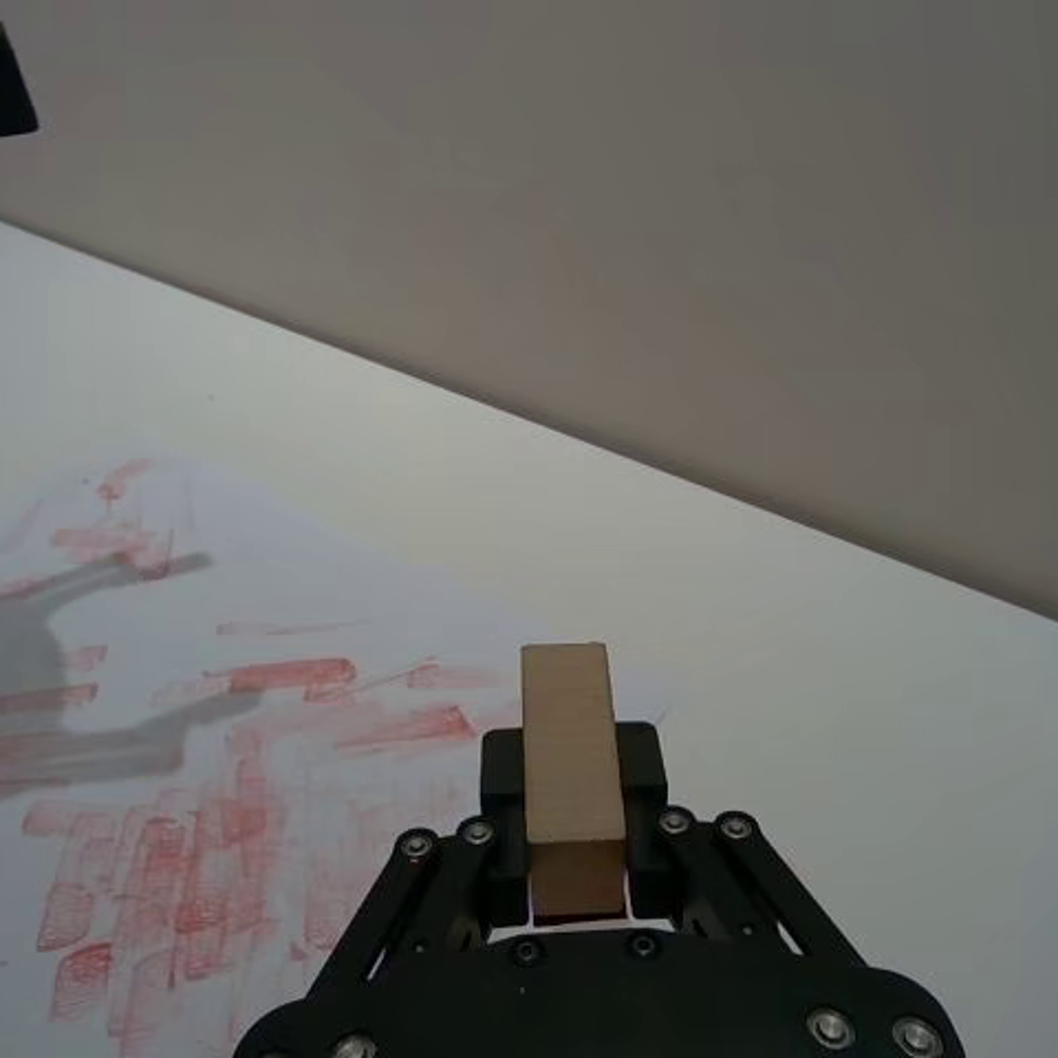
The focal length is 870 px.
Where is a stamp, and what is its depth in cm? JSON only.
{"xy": [569, 761], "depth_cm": 15.2}
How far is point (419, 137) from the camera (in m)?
0.447
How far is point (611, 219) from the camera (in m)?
0.406
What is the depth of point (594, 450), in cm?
43.9
